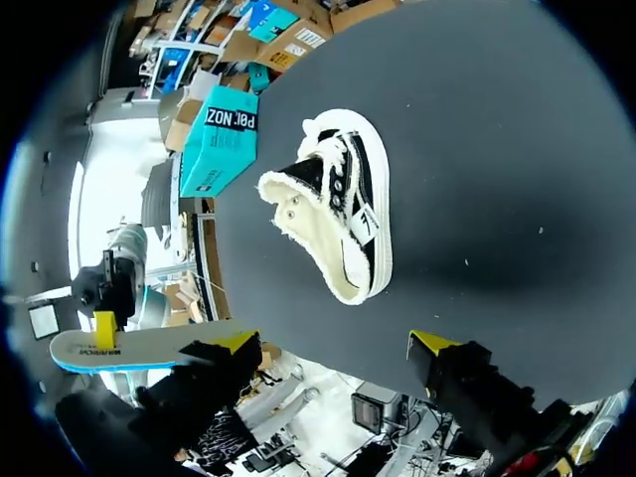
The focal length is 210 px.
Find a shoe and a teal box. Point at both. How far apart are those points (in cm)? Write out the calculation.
Shoe: pixel (338, 209), depth ≈ 19.5 cm
Teal box: pixel (221, 139), depth ≈ 37.8 cm
Difference in the image plane ≈ 34.2 cm
Depth difference = 37.8 - 19.5 = 18.3 cm
Distance = √(difference in the image plane² + depth difference²) = √(34.2² + 18.3²) = 38.8 cm
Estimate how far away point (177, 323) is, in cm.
130.6
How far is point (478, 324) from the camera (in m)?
0.19
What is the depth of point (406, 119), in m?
0.21
